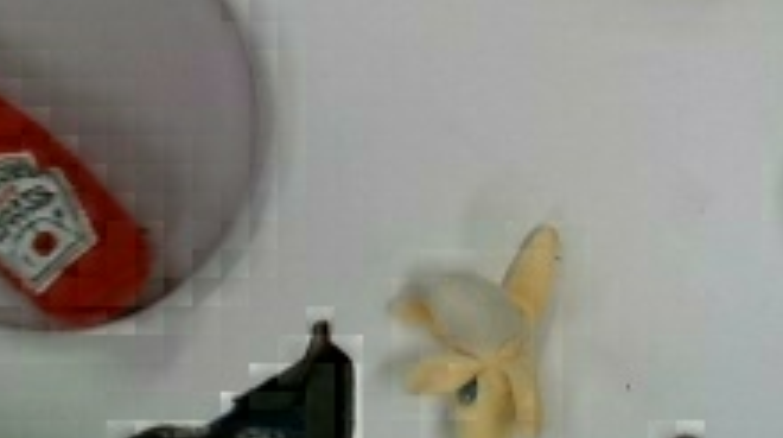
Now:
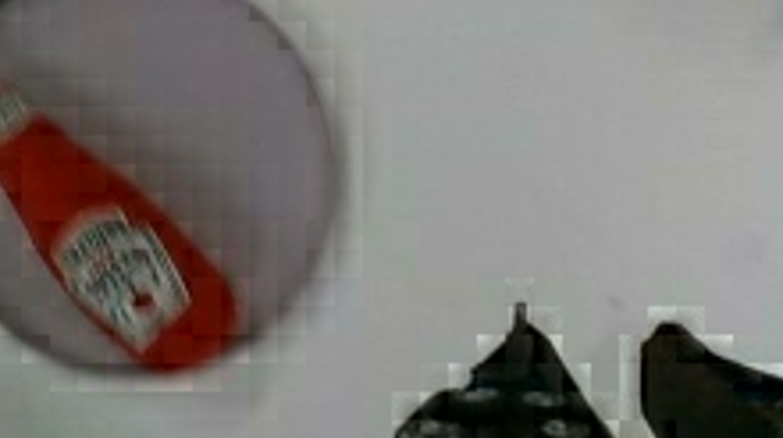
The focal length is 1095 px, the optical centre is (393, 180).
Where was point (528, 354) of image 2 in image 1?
on the gripper
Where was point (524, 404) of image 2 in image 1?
on the gripper
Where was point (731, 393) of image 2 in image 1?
on the gripper
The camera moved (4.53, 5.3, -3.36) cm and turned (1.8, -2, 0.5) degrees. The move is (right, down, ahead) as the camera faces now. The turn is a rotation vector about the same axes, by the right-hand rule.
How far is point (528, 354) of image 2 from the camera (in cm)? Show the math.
Match in image 1: it moves with the camera, so can't triangulate
Depth ≈ 15.2 cm
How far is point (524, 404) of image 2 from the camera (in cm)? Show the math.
Match in image 1: it moves with the camera, so can't triangulate
Depth ≈ 13.5 cm
